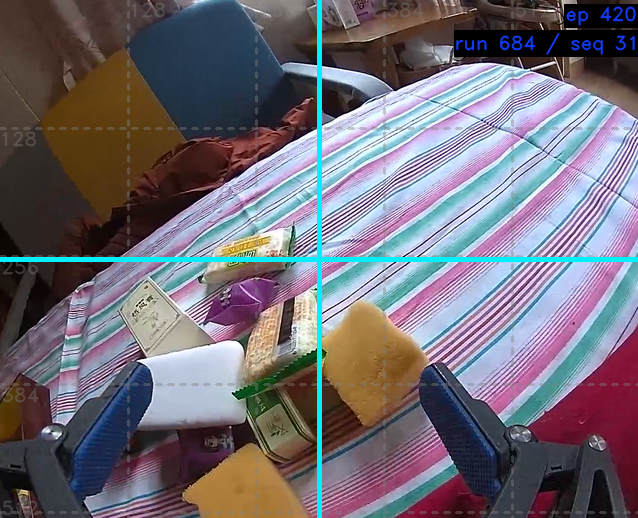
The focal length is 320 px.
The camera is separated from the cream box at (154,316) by 0.263 m.
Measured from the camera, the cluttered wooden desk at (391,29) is 0.773 m away.
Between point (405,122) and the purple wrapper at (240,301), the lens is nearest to the purple wrapper at (240,301).
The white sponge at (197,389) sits 0.191 m from the camera.
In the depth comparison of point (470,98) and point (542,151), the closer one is point (542,151).
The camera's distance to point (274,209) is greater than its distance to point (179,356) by 0.179 m.
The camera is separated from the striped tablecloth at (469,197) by 0.291 m.
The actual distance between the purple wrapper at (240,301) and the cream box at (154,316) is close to 0.087 m.
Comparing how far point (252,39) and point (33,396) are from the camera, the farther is point (252,39).
